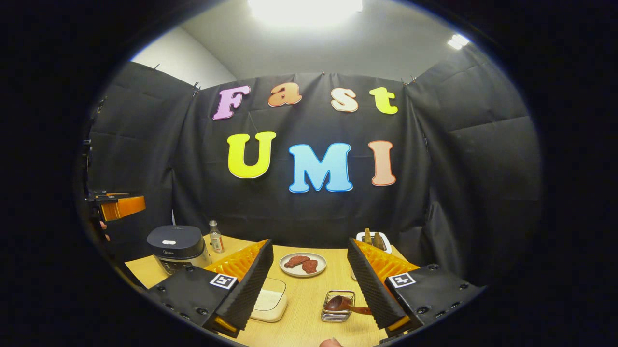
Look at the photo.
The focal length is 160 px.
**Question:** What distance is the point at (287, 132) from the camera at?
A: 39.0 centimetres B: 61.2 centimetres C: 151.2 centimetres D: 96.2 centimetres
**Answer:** D

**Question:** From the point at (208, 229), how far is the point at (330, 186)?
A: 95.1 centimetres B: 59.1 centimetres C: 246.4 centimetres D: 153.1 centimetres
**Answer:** A

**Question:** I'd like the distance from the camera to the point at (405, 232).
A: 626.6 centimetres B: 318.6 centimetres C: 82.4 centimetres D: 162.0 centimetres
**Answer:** C

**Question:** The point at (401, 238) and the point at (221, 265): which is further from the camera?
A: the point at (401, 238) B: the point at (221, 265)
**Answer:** A

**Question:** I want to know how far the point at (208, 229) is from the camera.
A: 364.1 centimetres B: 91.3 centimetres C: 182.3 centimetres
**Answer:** B

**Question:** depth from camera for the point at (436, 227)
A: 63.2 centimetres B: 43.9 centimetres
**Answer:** A

